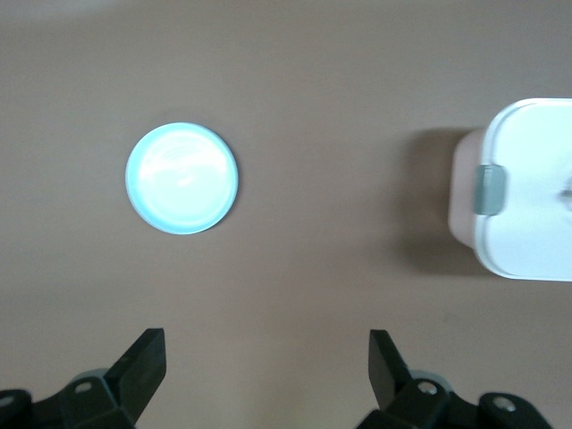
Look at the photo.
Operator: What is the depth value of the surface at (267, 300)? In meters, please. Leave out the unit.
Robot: 0.629
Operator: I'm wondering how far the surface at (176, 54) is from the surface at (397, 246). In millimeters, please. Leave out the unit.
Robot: 501
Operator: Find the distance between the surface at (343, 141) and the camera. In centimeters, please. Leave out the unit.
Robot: 59.3
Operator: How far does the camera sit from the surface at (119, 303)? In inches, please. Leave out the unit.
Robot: 24.9
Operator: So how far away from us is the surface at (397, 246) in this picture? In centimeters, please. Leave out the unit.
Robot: 61.5
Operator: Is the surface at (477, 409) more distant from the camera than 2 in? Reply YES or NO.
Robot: YES
